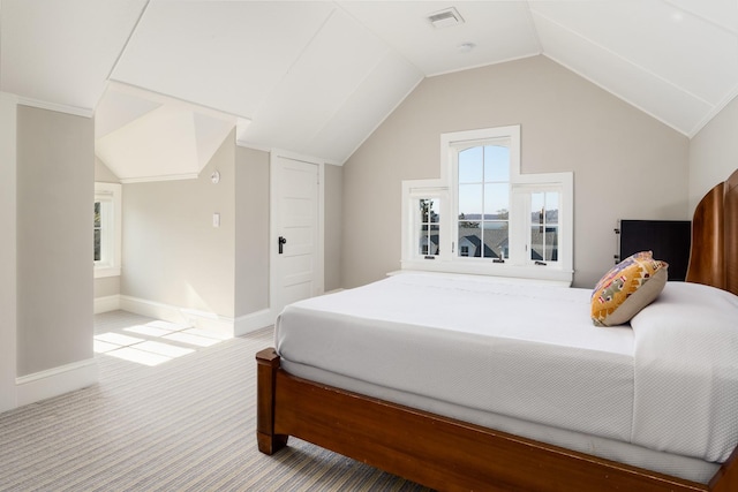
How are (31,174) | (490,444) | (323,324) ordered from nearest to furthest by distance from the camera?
(490,444) < (323,324) < (31,174)

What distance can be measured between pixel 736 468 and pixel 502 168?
373 centimetres

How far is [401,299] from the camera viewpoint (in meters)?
2.42

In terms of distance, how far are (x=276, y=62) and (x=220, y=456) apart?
2.98m

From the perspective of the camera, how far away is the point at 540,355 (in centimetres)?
145

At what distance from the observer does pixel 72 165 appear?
9.20ft

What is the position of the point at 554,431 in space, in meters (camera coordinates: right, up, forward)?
(0.65, -0.66, 1.42)

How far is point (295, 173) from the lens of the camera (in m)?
4.86

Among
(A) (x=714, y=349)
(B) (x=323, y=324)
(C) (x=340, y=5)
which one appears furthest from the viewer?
(C) (x=340, y=5)

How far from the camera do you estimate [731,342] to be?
1241 millimetres

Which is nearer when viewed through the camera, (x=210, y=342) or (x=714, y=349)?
(x=714, y=349)

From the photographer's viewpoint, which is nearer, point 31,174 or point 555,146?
point 31,174

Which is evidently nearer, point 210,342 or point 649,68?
point 649,68

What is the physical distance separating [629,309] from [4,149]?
351 centimetres

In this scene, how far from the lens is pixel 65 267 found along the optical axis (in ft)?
9.18

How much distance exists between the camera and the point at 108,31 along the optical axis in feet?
8.08

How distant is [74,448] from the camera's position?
7.02 feet

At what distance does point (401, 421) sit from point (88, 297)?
2549mm

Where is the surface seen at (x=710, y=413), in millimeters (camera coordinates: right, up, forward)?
(1016, -497, 1194)

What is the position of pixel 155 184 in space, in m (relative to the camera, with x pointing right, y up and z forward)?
(-2.58, 0.74, 4.85)

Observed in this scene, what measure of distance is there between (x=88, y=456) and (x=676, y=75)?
417cm

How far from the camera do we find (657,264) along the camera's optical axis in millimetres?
1685

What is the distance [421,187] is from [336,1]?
2303 mm
